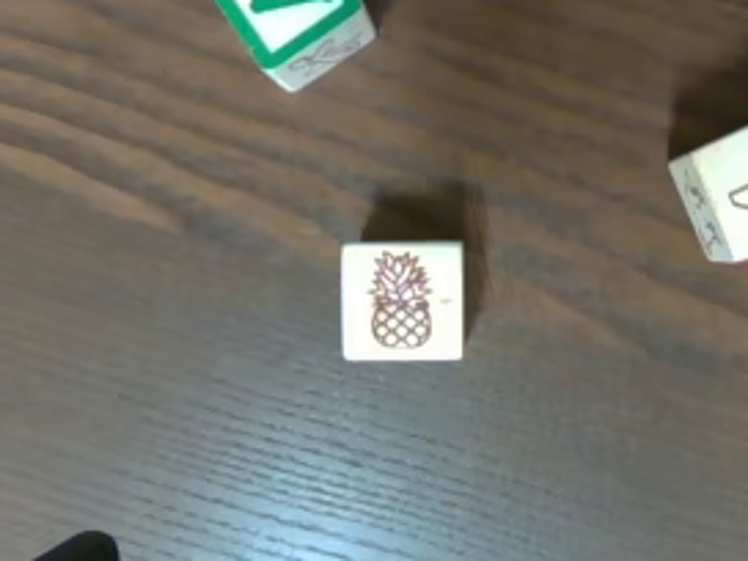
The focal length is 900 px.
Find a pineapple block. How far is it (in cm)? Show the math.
Pixel: (405, 273)
Endpoints: (342, 301), (463, 301)
Size in pixels = 463 − 342 = 121 px
Actual size ≈ 3.0 cm
Distance from the camera = focal length × actual size ÷ size in pixels = 900 × 3.0 ÷ 121 = 22.3 cm
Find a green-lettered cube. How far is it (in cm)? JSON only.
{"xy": [290, 1], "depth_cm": 22.0}
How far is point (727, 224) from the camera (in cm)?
22.3
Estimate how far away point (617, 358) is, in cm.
25.4
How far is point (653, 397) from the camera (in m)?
0.254
